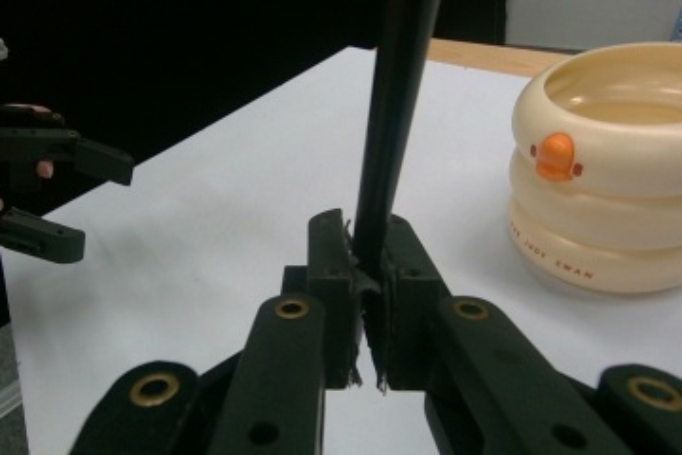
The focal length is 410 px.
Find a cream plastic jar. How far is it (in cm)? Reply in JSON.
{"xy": [614, 163], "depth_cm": 16.6}
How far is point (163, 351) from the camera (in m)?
0.27
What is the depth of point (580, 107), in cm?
23.3
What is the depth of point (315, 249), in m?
0.09
